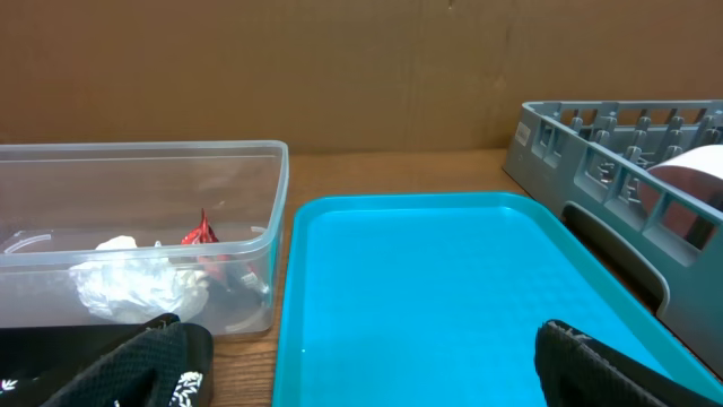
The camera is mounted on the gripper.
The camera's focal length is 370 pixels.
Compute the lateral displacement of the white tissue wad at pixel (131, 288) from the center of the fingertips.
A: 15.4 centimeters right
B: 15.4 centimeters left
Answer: B
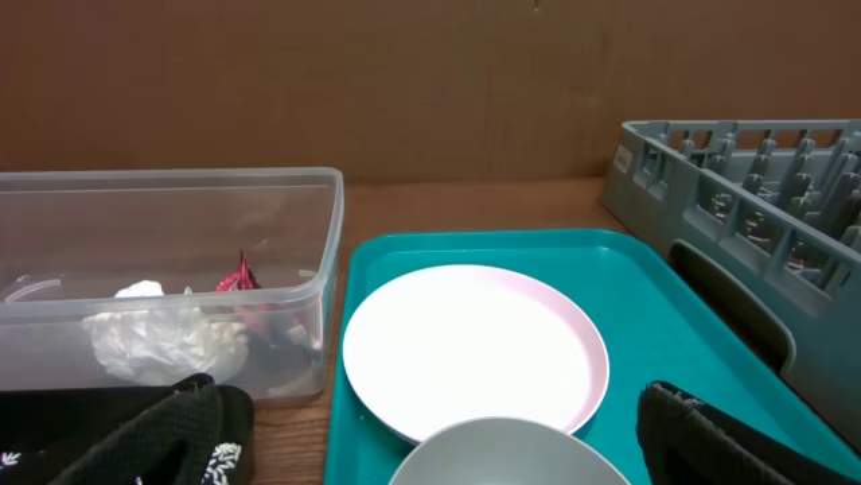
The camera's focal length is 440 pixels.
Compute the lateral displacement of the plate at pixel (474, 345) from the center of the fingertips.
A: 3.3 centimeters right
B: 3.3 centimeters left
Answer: A
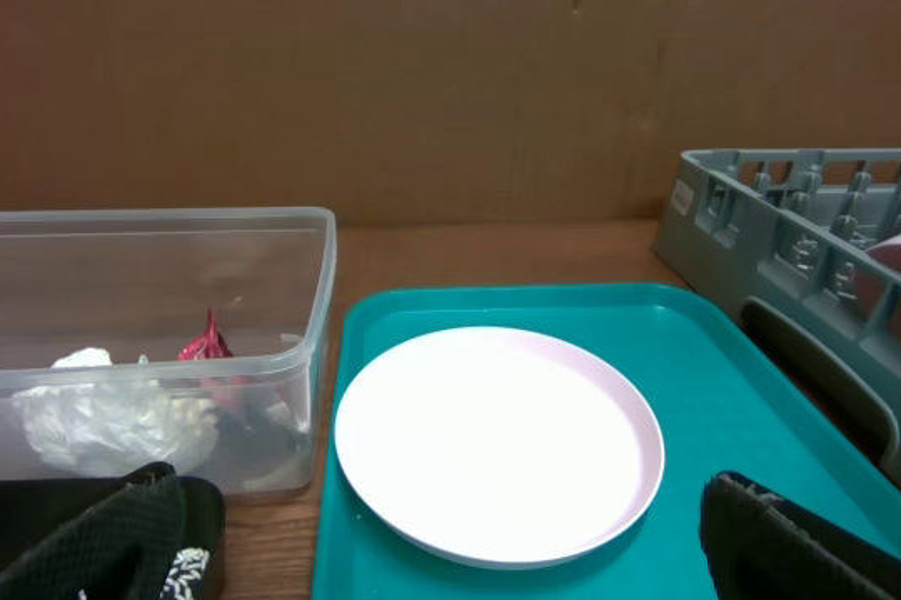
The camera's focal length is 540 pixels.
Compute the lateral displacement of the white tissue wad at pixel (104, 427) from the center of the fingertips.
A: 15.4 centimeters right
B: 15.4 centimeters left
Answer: B
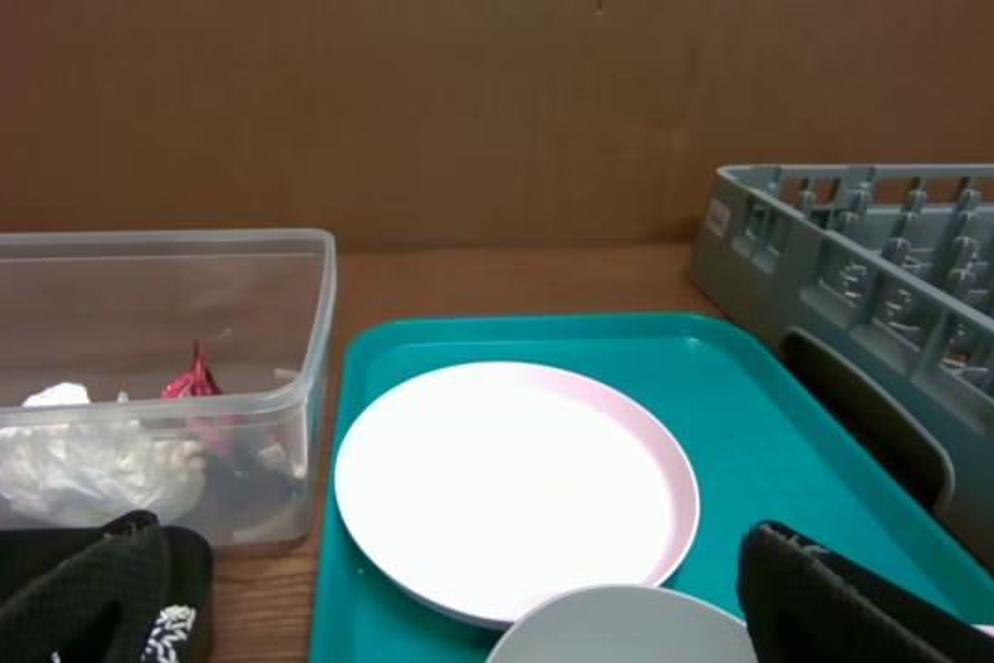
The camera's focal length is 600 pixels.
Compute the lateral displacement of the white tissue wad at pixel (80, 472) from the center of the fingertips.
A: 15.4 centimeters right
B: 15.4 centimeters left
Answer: B
